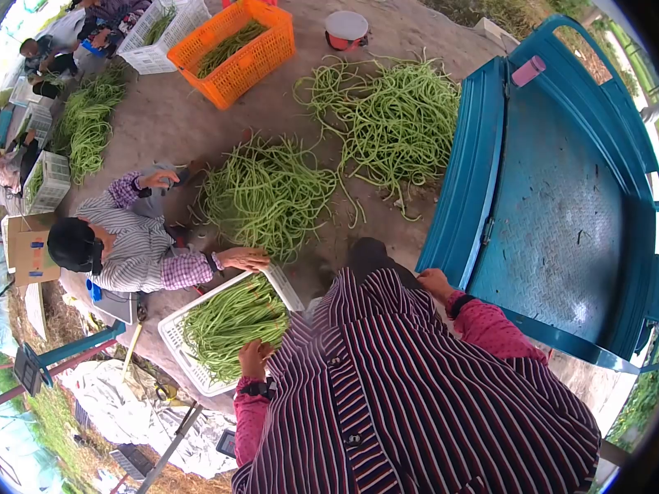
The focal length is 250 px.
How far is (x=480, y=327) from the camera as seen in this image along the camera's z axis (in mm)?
358

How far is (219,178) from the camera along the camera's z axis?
1126 mm

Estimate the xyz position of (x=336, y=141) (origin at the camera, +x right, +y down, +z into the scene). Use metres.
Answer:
(0.046, -0.550, 1.241)

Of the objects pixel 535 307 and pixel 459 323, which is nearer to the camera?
pixel 459 323

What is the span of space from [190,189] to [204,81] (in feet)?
1.924

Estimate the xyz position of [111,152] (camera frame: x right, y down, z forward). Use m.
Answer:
(-1.479, -0.652, 1.166)

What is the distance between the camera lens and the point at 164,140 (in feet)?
3.937

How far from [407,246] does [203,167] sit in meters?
1.153

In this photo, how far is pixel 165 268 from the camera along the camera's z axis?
2.442ft

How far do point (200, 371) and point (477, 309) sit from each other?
1.186 meters

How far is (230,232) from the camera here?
113.7 cm

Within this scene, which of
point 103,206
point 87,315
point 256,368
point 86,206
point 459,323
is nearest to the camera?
point 459,323

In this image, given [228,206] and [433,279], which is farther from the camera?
[228,206]

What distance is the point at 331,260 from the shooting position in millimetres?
1228

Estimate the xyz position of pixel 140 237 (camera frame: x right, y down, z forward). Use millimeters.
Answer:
(-751, -35, 806)

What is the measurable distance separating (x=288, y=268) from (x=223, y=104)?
0.956m

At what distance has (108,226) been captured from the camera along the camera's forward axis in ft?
2.214

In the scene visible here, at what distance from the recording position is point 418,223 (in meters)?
1.266

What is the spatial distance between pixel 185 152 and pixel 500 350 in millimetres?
1548

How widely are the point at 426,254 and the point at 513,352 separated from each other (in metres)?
0.722

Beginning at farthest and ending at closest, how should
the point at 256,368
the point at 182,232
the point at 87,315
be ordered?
the point at 87,315, the point at 182,232, the point at 256,368

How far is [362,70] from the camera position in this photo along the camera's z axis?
1.184 meters
